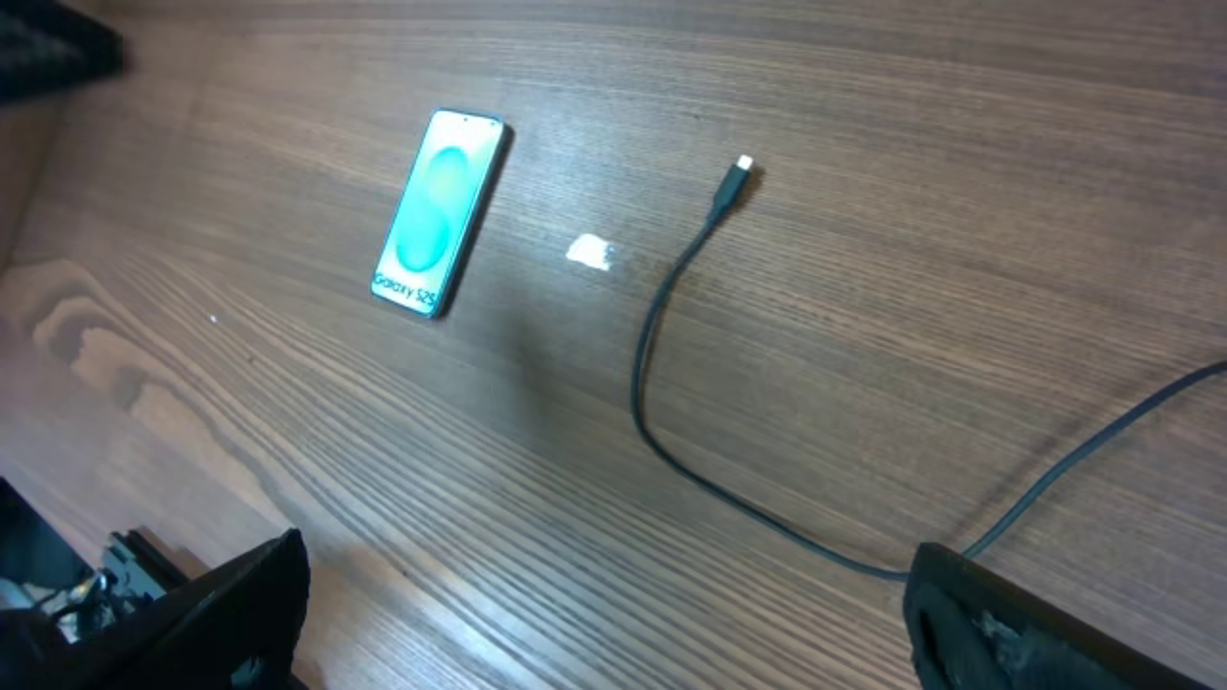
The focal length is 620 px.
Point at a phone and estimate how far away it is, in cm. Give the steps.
Position in the image: (445, 194)
Endpoints: (404, 306), (474, 113)
Size in the image = √((474 - 404)² + (306 - 113)²) = 205 px
Physical size ≈ 14.4 cm
Depth = focal length × physical size / size in the image = 620 × 14.4 / 205 = 43.6 cm
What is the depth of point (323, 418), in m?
0.464
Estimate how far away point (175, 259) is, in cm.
57.2
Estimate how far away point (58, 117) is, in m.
0.702
